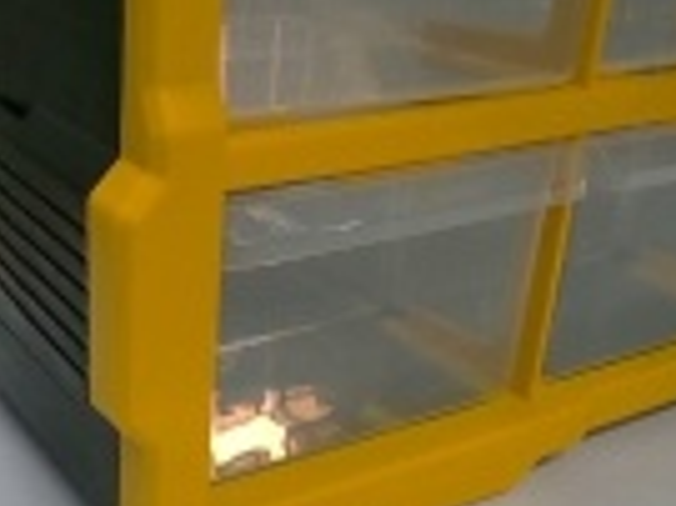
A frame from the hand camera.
the point at column 648, row 328 further from lens than the bottom drawer located at column 363, row 303
Return a boolean.
Answer: True
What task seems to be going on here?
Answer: Possibly opening or closing a drawer
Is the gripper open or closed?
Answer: The gripper can't be seen in this photo, so there's no way to tell.
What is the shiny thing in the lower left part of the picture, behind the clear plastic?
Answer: A bright, shiny, copper-coloured item or items
